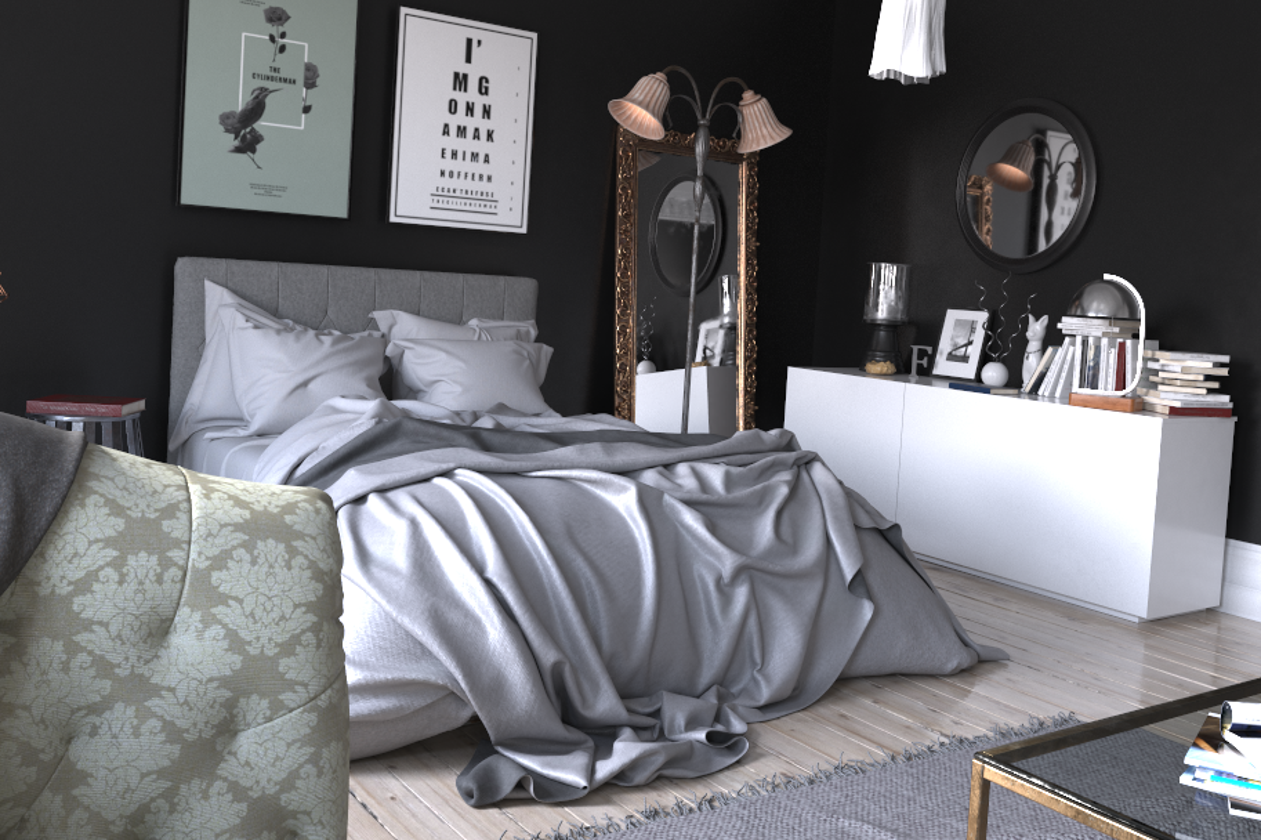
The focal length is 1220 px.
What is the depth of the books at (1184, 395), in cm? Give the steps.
Edges: (1140, 392), (1230, 403)
Physical span ≈ 40.6 cm
Apparent span = √((1230 − 1140)² + (403 − 392)²) = 91 px
Distance from the camera = focal length × physical span / apparent span = 1220 × 40.6 / 91 = 544.3 cm
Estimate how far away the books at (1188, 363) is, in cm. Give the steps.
Edges: (1160, 359), (1227, 362)
Physical span ≈ 29.7 cm
Apparent span = √((1227 − 1160)² + (362 − 359)²) = 67 px
Distance from the camera = focal length × physical span / apparent span = 1220 × 29.7 / 67 = 540.8 cm
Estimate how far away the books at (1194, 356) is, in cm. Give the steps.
Edges: (1148, 355), (1230, 358)
Physical span ≈ 36.1 cm
Apparent span = √((1230 − 1148)² + (358 − 355)²) = 82 px
Distance from the camera = focal length × physical span / apparent span = 1220 × 36.1 / 82 = 537.1 cm
